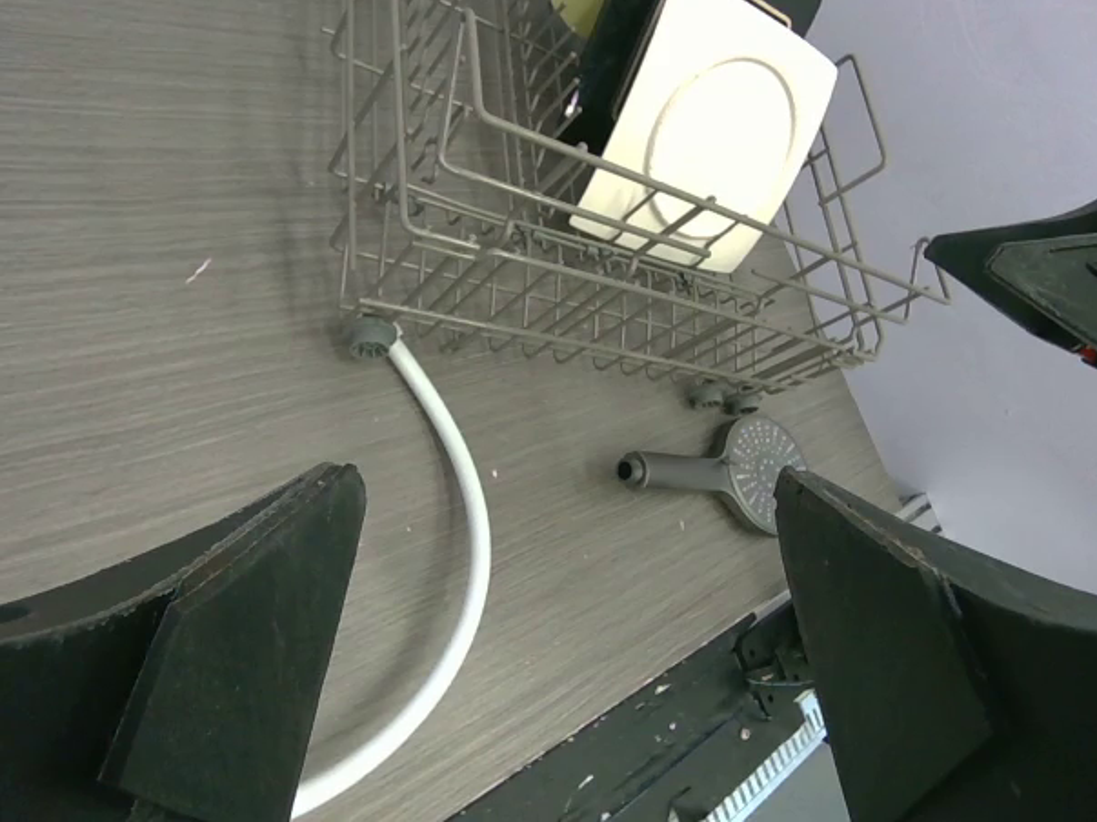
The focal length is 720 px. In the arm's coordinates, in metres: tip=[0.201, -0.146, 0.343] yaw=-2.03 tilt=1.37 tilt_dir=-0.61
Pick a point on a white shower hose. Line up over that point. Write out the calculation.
White shower hose: at (324, 786)
Where the gripper would land: (232, 634)
Gap right in the picture ≈ 0.048 m
Gap up in the picture ≈ -0.074 m
Picture right, in the arm's axes = (cos(yaw), sin(yaw)) = (cos(-2.03), sin(-2.03)) = (-0.443, -0.896)
Picture up, in the arm's axes = (-sin(yaw), cos(yaw)) = (0.896, -0.443)
Move = gap right × picture right + gap up × picture up = 0.048 × (-0.443, -0.896) + (-0.074) × (0.896, -0.443) = (-0.088, -0.010) m
Goal = tip + move = (0.201, -0.146) + (-0.088, -0.010) = (0.113, -0.156) m
Length of the move = √((-0.088)² + (-0.010)²) = 0.089 m
Lined up already (within 0.02 m)? 0.089 ≥ 0.02, so no
